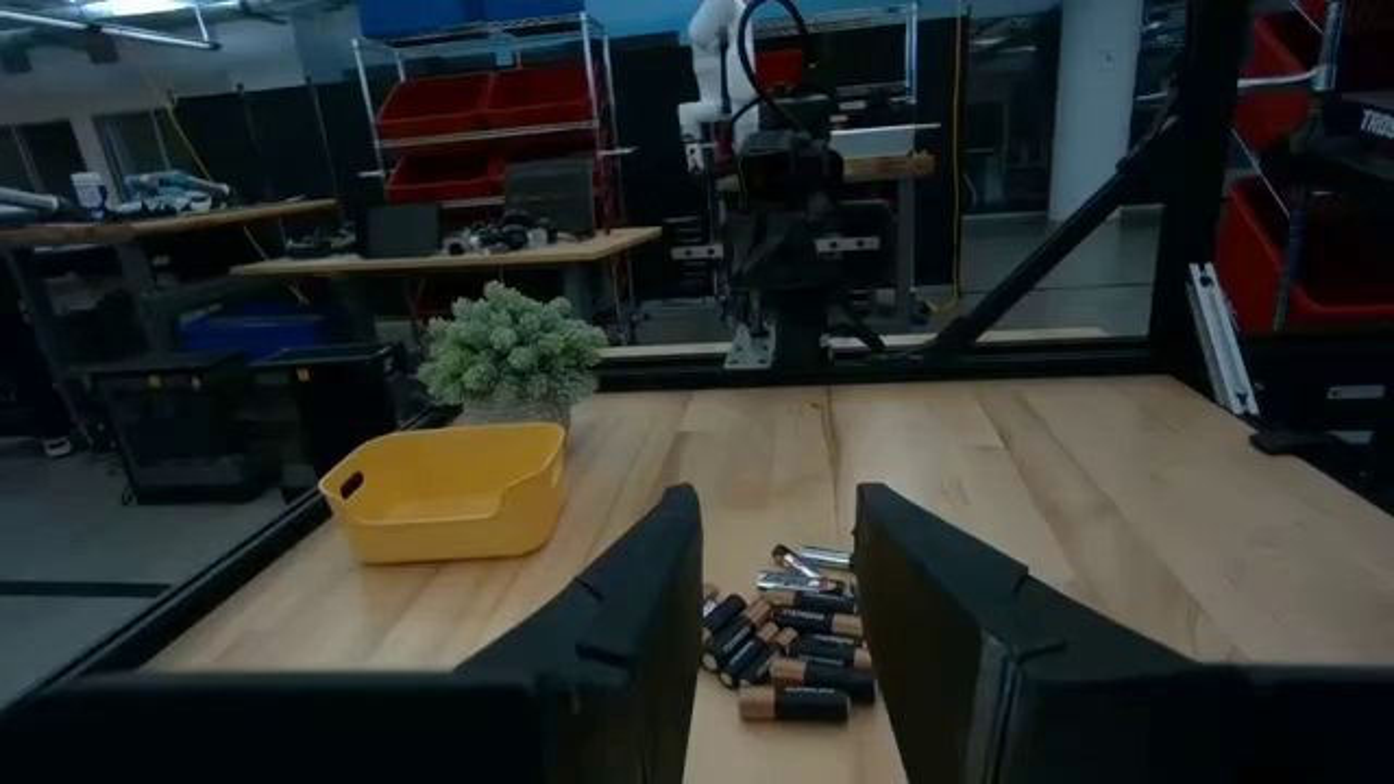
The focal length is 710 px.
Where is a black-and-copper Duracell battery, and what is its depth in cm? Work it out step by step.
Position in the image: (772, 704)
Opposite edges: (739, 702), (848, 705)
Apparent size = √((848 − 739)² + (705 − 702)²) = 109 px
True size ≈ 4.8 cm
Distance from the camera = focal length × true size ÷ apparent size = 710 × 4.8 ÷ 109 = 31.3 cm
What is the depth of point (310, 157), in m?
3.90
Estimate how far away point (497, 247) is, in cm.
276.7
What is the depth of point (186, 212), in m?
3.31
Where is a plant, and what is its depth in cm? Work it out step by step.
Position in the image: (510, 356)
Opposite edges: (429, 340), (599, 347)
Apparent size = √((599 − 429)² + (347 − 340)²) = 170 px
True size ≈ 14.1 cm
Distance from the camera = focal length × true size ÷ apparent size = 710 × 14.1 ÷ 170 = 58.9 cm
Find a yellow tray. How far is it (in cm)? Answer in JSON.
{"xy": [447, 493], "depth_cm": 54.6}
